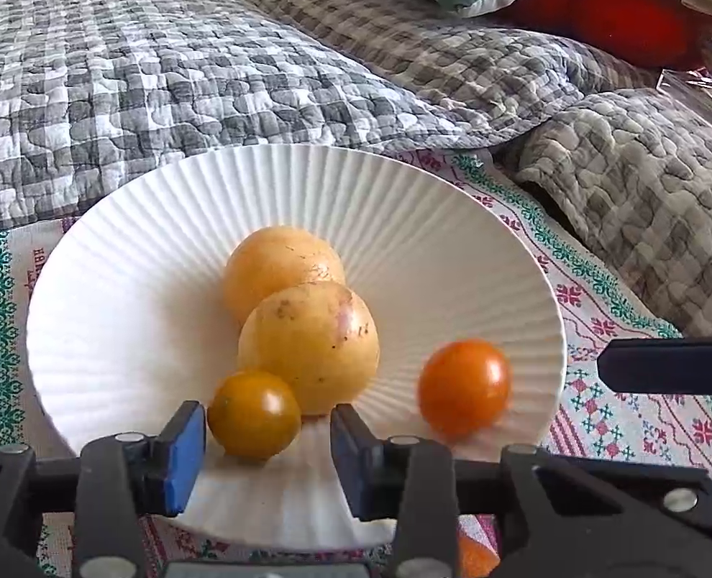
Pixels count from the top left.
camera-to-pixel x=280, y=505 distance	148 mm
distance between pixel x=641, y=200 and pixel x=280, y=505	290 mm
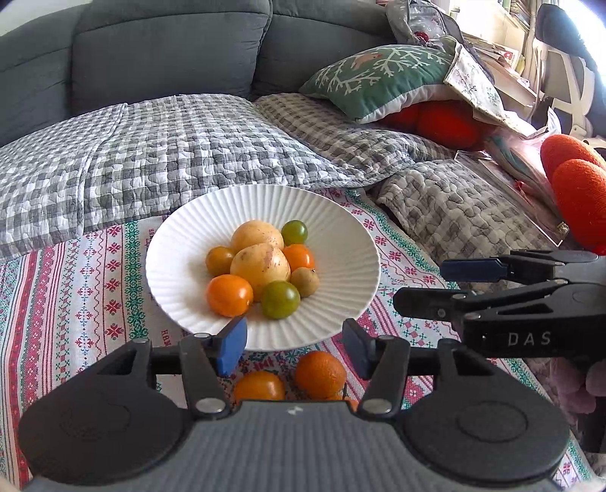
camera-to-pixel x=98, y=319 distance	211 mm
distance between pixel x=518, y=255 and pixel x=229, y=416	211 mm
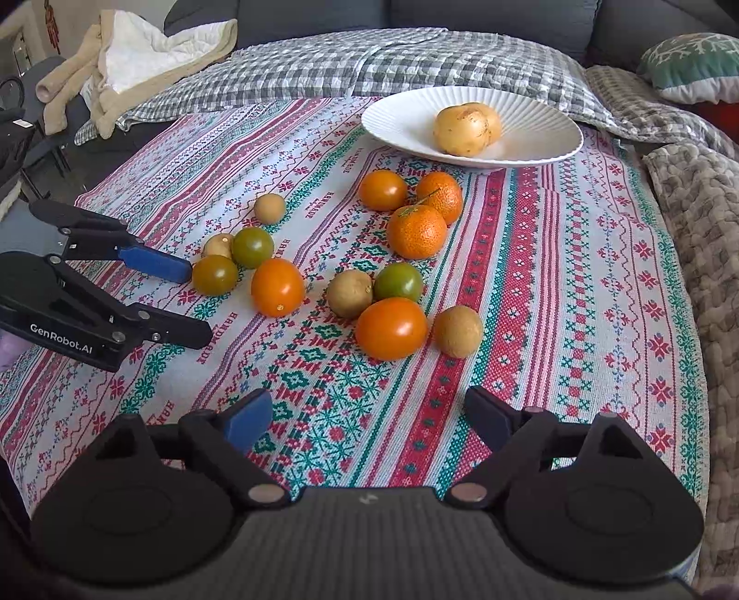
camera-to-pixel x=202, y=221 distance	273 mm
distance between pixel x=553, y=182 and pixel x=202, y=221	315 mm
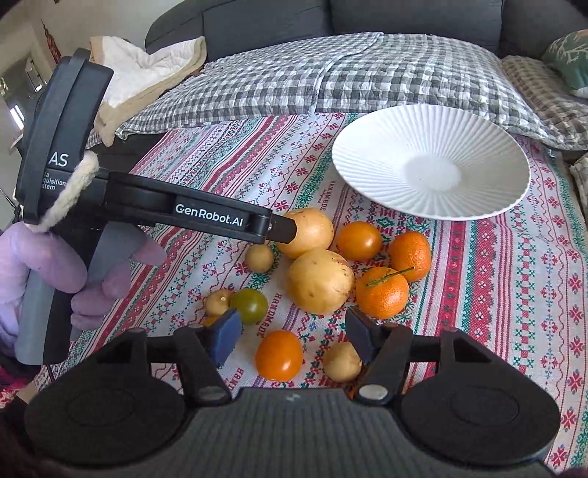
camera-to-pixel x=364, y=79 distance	362 mm
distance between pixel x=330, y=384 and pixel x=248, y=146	364 mm
